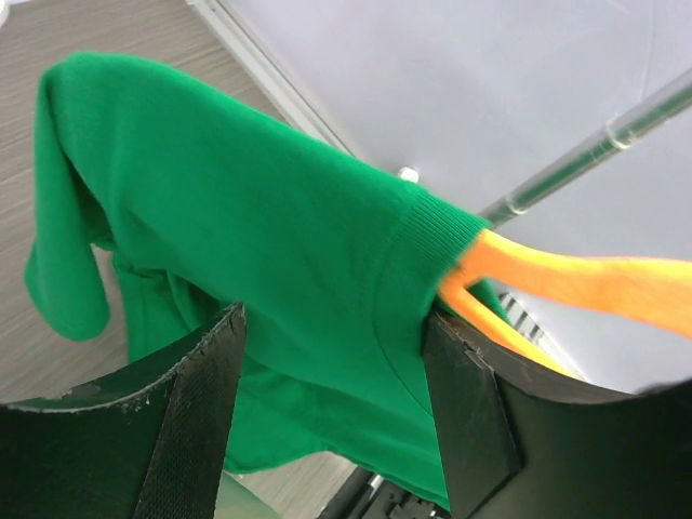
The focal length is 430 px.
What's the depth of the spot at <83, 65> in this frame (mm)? Depth: 152 mm.
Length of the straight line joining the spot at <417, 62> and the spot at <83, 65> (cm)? Looks like 47.7 cm.
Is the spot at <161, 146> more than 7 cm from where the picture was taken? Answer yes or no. yes
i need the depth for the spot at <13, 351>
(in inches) The depth is 16.2 in.
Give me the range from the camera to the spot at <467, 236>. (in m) The spot at <467, 236> sits about 0.116 m away.
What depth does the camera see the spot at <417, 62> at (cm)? Depth: 54.9 cm.
